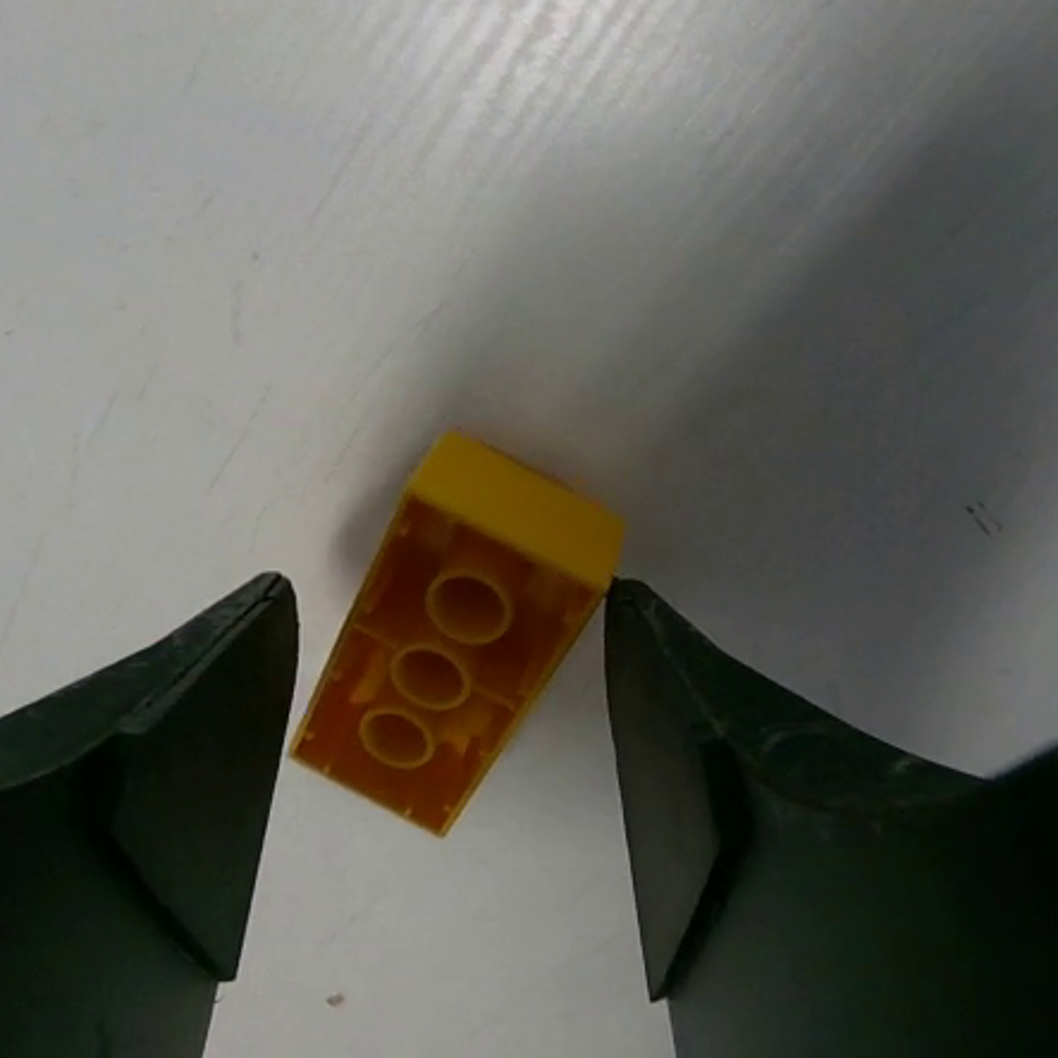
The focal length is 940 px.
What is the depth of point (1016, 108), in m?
0.11
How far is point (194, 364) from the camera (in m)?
0.16
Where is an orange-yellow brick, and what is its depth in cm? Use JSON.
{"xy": [452, 643], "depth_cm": 14.2}
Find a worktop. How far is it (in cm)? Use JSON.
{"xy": [22, 199], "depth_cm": 15.1}
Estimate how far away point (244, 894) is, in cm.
12.2
